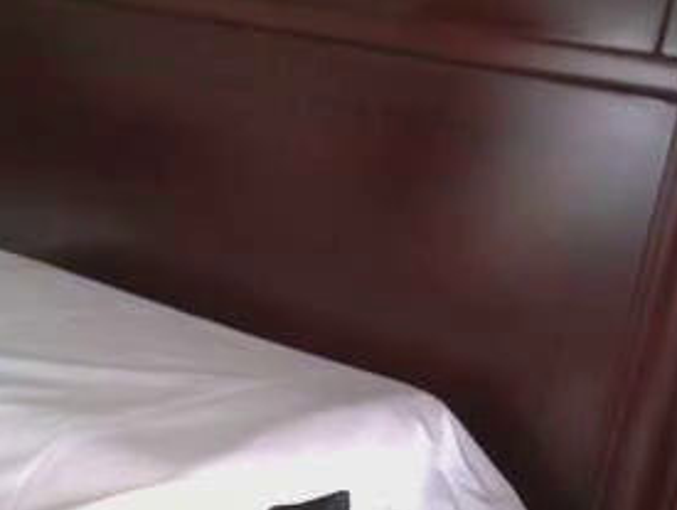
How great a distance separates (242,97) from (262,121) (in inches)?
1.48

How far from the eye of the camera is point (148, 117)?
3.641 feet

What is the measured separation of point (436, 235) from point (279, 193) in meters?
0.189

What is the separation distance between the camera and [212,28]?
41.67 inches

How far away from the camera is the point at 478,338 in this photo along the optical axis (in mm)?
872

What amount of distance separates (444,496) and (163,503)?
0.856 ft

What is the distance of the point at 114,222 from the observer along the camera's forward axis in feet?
3.737

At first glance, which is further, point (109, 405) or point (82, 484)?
point (109, 405)

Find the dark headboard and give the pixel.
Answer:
(345, 173)

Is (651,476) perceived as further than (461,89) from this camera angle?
No

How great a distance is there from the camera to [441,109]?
2.946 feet

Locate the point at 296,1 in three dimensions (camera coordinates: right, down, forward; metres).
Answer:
(-0.039, -0.254, 0.995)

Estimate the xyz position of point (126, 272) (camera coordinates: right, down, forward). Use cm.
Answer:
(-23.4, 2.1, 113.1)

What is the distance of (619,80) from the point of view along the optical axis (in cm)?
79.7

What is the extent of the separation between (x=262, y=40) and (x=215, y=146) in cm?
12.2

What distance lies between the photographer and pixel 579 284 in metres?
0.816

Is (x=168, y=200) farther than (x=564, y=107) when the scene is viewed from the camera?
Yes

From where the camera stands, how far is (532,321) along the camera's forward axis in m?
0.842
